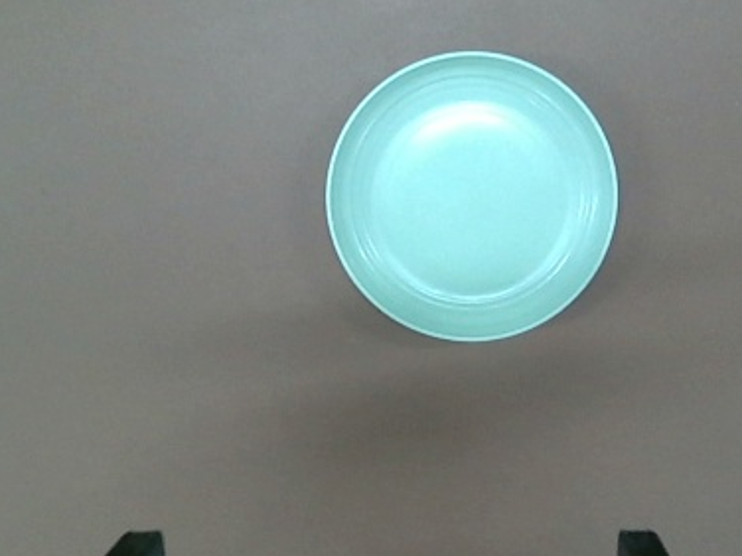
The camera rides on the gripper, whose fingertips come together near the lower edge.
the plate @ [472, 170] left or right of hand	right
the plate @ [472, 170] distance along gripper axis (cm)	37.8
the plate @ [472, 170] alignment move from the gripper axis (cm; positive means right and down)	(3.1, -9.1)
